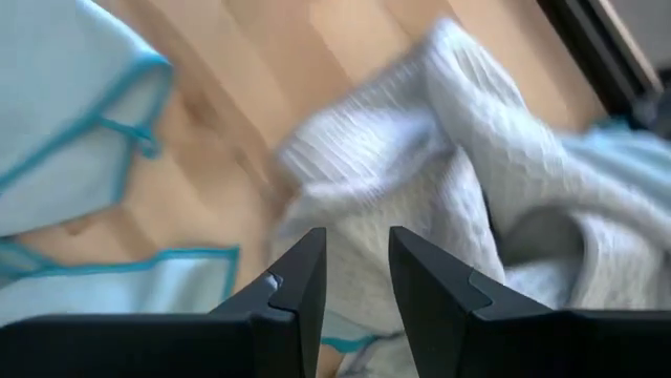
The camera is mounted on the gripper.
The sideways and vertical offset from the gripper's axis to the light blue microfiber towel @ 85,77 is 16.8 cm to the left and 4.6 cm up.
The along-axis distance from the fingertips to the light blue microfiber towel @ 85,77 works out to 12.8 cm.
